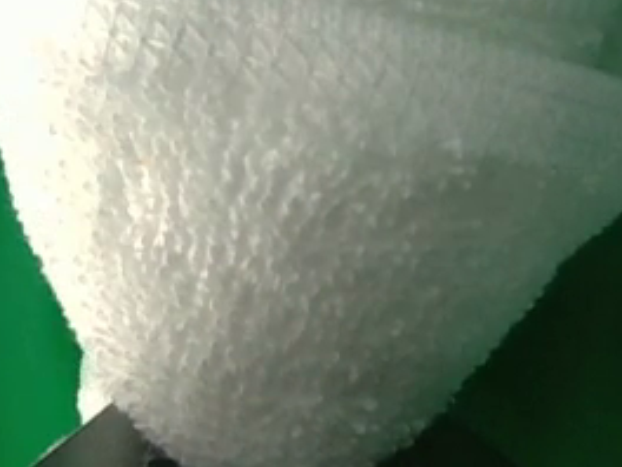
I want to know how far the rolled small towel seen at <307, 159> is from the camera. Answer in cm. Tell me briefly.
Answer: Roughly 7.5 centimetres from the viewpoint.
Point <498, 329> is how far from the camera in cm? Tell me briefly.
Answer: It's 9.2 centimetres away.
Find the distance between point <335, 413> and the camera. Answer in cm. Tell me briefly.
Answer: Its depth is about 8.9 centimetres.
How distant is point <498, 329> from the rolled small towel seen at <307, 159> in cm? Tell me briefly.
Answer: It's about 3.0 centimetres.
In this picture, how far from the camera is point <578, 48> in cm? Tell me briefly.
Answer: Its depth is about 8.1 centimetres.
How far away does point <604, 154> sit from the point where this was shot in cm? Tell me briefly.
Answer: It's roughly 8.1 centimetres from the lens.
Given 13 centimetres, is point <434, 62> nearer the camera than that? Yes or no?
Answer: yes
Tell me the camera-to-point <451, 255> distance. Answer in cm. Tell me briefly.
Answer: I'd estimate 8.1 centimetres.
